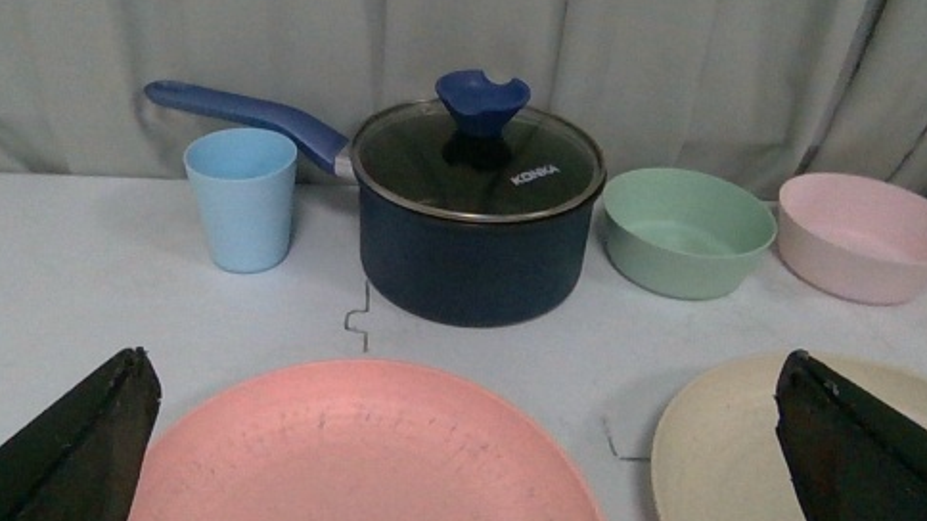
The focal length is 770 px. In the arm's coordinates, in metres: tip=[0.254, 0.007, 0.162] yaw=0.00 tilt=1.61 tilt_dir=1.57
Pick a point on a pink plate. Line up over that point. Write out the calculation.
Pink plate: pixel (359, 510)
Going straight down, the gripper lands: below the picture
Gap right in the picture ≈ -0.010 m
Gap up in the picture ≈ 0.181 m
Picture right, in the arm's axes = (cos(yaw), sin(yaw)) = (cos(0.00), sin(0.00)) = (1.000, 0.000)
Picture up, in the arm's axes = (-sin(yaw), cos(yaw)) = (0.000, 1.000)
Move = gap right × picture right + gap up × picture up = -0.010 × (1.000, 0.000) + 0.181 × (0.000, 1.000) = (-0.010, 0.181) m
Target = tip + move = (0.254, 0.007) + (-0.010, 0.181) = (0.244, 0.188) m
Length of the move = √((-0.010)² + 0.181²) = 0.181 m
Lined up before the move (within 0.02 m)? 0.181 ≥ 0.02, so no
